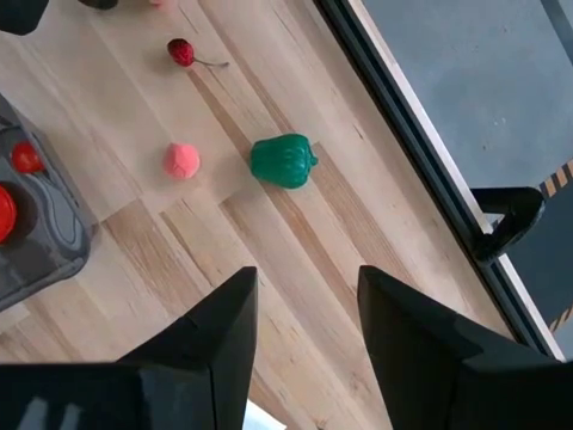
Camera distance of the point at (394, 166)? A rough figure will do. Answer: 0.39m
How far is the point at (394, 166) from the point at (72, 19)? A rough figure will do. Answer: 0.32m
Would you say the point at (355, 63) is behind the point at (74, 102), depth-wise, from the camera's view? Yes or no? Answer: yes
